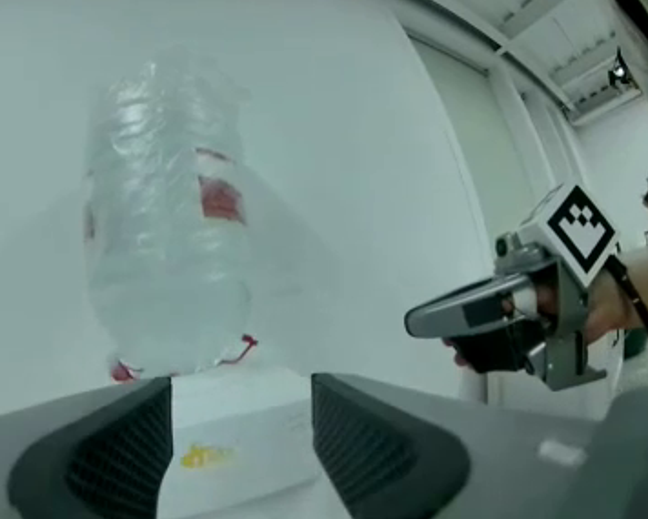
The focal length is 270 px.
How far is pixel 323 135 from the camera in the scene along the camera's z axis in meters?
0.857

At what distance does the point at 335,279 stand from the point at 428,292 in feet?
1.319

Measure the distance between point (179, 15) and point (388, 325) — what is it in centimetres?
124.9

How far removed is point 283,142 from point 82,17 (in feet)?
2.663

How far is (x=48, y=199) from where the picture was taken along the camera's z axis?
416 millimetres

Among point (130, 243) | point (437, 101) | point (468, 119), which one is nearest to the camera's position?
point (130, 243)

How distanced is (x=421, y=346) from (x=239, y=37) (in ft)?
4.061

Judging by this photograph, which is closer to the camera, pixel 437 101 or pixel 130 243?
pixel 130 243

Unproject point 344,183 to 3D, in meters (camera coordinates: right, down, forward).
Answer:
(0.072, -0.240, 0.875)

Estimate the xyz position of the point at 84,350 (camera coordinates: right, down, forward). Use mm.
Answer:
(-509, 223, 443)

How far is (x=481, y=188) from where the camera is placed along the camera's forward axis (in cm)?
151.9

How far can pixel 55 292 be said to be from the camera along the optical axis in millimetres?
418

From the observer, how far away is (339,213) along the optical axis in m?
0.848

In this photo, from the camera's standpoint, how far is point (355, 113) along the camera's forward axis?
3.126ft

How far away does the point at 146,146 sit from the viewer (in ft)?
0.878

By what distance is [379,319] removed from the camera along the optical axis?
2.898 ft

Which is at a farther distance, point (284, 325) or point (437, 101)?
point (437, 101)
